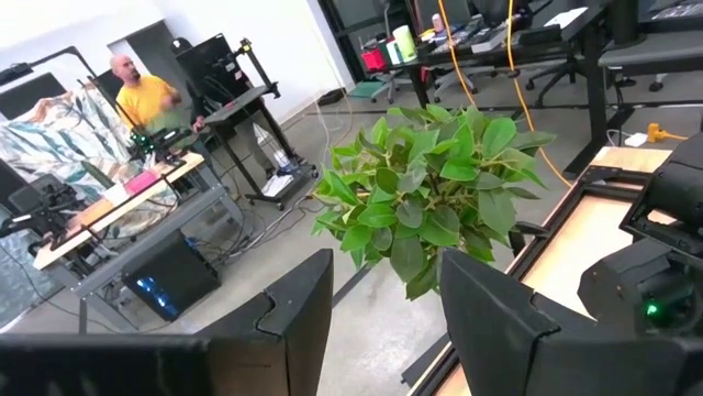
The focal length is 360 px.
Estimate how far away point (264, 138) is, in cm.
381.1
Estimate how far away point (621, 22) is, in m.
0.889
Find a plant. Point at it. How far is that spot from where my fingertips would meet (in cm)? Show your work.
Where the fingertips would meet: pixel (387, 263), depth: about 11.0 cm
Plant: pixel (419, 191), depth: about 27.9 cm
Ahead = object depth - fingertip depth = 27.9 - 11.0 = 16.9 cm
Right of the fingertips: about 4.0 cm
Down from the fingertips: about -2.7 cm
Distance = sqrt(ahead^2 + right^2 + down^2) = sqrt(16.9^2 + 4.0^2 + (-2.7)^2) = 17.6 cm
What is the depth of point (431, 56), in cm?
258.5
